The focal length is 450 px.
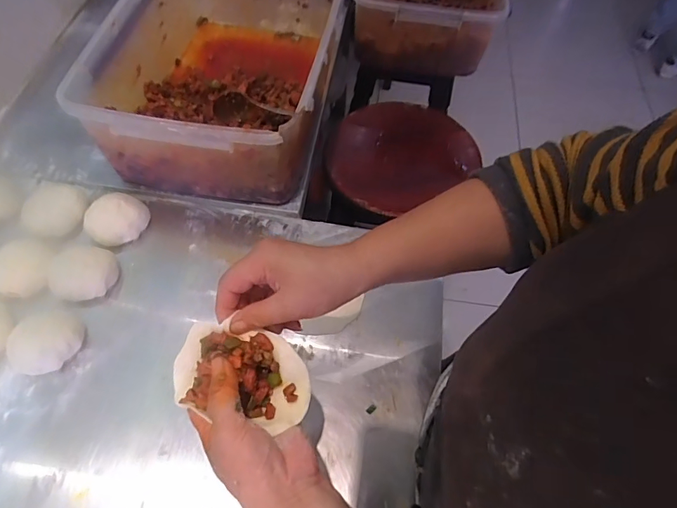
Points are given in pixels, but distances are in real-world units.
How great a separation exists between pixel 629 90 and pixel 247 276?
3.170ft

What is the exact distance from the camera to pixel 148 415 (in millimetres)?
496

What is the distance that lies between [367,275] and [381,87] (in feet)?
2.786

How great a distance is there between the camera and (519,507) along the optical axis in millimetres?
191

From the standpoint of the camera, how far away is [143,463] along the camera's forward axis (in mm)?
470

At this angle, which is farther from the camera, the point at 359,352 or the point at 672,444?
the point at 359,352

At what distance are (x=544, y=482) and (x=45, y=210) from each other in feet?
2.145

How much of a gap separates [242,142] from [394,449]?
0.382 meters

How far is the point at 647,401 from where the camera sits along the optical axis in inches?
6.80

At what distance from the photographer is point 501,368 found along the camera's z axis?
0.246 m

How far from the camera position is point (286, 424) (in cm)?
34.8

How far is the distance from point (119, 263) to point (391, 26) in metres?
0.651

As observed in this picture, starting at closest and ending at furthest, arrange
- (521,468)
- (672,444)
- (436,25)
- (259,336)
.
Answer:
1. (672,444)
2. (521,468)
3. (259,336)
4. (436,25)

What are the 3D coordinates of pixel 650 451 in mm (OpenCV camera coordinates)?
(114, 72, 162)

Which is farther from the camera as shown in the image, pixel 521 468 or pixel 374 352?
pixel 374 352

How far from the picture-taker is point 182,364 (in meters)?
0.362

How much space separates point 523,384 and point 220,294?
9.15 inches

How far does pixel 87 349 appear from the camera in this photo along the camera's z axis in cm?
53.3

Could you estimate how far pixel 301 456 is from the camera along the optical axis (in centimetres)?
32.2

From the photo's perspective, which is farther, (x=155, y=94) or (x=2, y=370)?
(x=155, y=94)

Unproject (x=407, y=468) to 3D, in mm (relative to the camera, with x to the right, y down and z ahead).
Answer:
(75, 232, 484)

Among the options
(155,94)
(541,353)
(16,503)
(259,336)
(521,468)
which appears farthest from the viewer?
(155,94)

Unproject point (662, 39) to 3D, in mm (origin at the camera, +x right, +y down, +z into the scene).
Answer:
(609, -403, 838)
